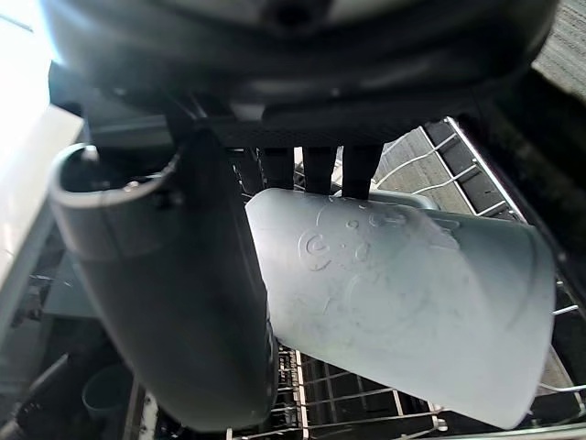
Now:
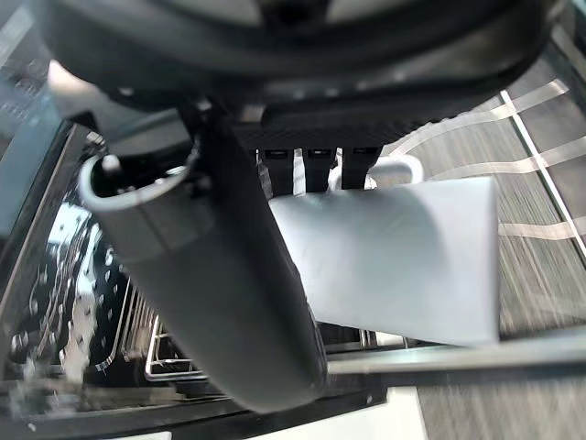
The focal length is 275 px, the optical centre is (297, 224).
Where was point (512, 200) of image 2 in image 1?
hidden
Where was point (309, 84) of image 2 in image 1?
on the gripper
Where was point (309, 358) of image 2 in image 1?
on the gripper
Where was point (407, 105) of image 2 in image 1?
on the gripper
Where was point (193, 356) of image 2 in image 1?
on the gripper
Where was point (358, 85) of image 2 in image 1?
on the gripper
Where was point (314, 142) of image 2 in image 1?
on the gripper
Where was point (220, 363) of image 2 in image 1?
on the gripper
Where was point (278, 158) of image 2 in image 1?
on the gripper
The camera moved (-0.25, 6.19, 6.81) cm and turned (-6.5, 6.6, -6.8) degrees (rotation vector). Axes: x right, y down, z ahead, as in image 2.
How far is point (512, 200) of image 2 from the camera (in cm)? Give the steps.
Same point in image 1: hidden, so can't triangulate
Estimated depth: about 49.9 cm
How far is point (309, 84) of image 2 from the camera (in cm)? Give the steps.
Same point in image 1: it moves with the camera, so can't triangulate
Estimated depth: about 5.1 cm
